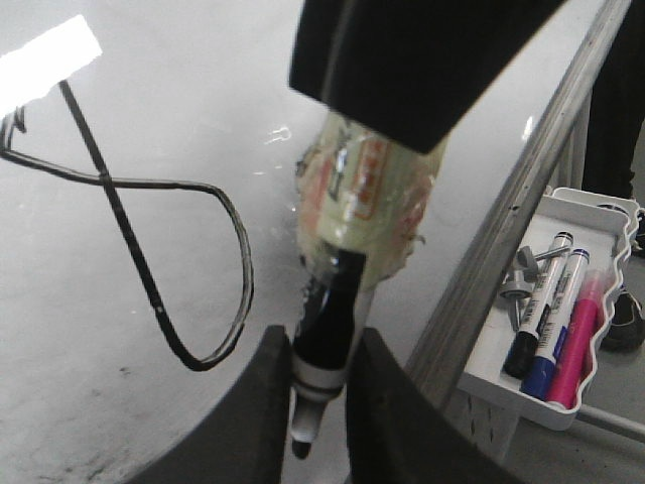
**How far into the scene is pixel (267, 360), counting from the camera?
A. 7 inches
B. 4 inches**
B.

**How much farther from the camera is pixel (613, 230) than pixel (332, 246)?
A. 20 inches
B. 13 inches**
B.

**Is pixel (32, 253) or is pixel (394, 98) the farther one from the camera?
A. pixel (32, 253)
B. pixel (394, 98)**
A.

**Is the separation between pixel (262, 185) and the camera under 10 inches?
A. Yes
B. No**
A.

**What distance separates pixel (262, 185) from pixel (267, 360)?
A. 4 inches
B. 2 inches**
A.

